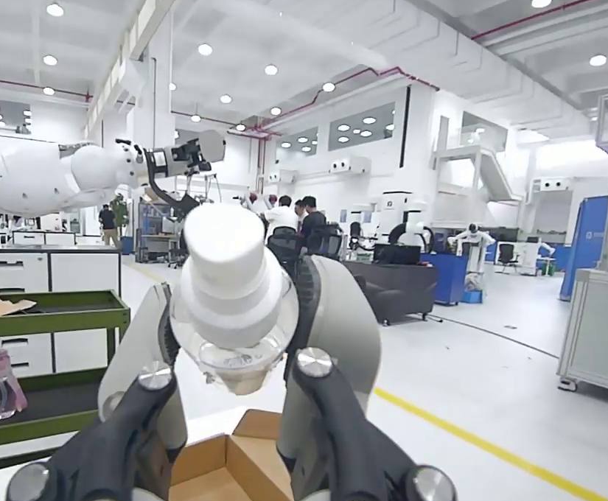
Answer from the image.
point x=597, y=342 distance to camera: 219.8 centimetres.
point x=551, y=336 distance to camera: 345.8 centimetres.
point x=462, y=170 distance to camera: 601.3 centimetres.
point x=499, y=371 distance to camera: 256.8 centimetres.
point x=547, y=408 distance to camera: 207.1 centimetres.
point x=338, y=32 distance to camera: 406.4 centimetres.
